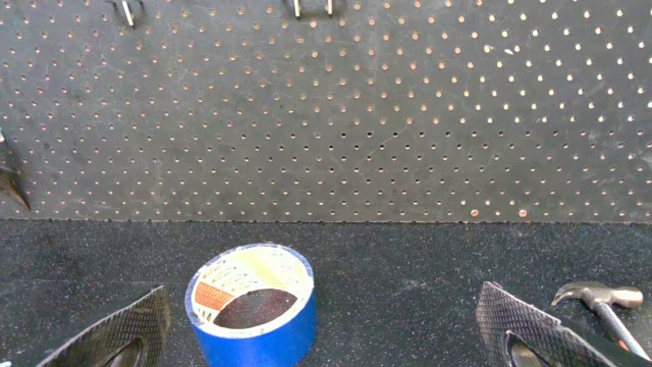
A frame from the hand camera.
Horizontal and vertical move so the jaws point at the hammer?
21.3 cm to the right, 12.5 cm down.
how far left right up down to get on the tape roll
6.9 cm to the left, 15.0 cm down.
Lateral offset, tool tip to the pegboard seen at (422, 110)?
8.8 cm to the right.
